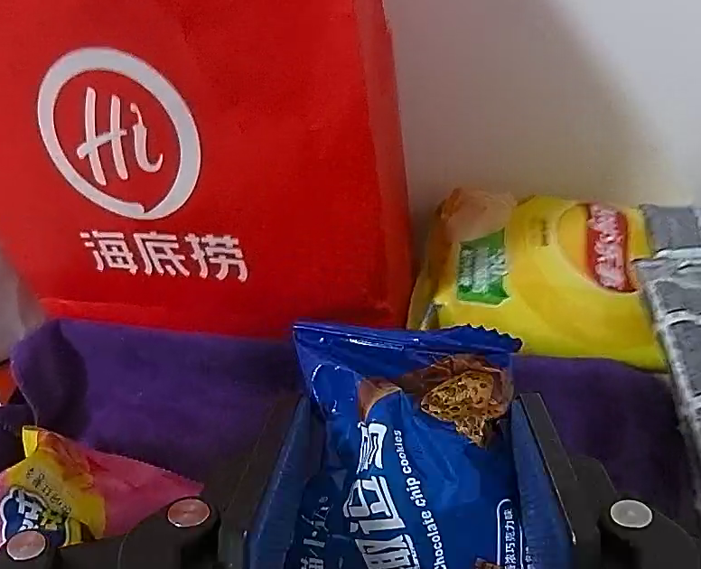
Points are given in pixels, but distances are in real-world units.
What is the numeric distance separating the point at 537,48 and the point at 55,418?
0.34m

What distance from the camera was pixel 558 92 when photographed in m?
0.29

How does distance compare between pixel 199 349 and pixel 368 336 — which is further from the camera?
pixel 199 349

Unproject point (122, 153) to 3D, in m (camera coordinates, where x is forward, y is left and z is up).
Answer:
(0.218, 0.098, 0.054)

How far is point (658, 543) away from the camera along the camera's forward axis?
0.07m

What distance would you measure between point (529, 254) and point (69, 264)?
0.25 meters

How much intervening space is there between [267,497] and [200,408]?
0.22 m

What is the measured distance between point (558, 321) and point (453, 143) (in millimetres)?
129

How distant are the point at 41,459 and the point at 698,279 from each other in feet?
1.05

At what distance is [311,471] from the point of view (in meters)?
0.11

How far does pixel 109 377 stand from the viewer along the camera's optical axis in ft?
1.01

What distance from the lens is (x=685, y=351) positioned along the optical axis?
0.678 ft

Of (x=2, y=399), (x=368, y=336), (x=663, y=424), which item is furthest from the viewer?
(x=2, y=399)

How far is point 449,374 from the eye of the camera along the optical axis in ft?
0.39

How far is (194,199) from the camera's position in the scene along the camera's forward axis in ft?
0.75

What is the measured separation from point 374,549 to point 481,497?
0.076ft

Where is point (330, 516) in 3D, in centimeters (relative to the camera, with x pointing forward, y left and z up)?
(10.3, 0.5, -4.5)

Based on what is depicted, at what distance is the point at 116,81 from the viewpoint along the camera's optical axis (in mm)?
193

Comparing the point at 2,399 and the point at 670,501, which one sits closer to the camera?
the point at 670,501

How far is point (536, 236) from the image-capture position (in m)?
0.29

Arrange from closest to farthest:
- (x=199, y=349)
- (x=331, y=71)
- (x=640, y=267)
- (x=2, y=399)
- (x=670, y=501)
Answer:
(x=331, y=71) < (x=670, y=501) < (x=640, y=267) < (x=199, y=349) < (x=2, y=399)

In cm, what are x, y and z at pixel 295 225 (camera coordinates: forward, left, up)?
(22.8, 2.3, 2.4)

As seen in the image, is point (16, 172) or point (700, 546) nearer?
point (700, 546)
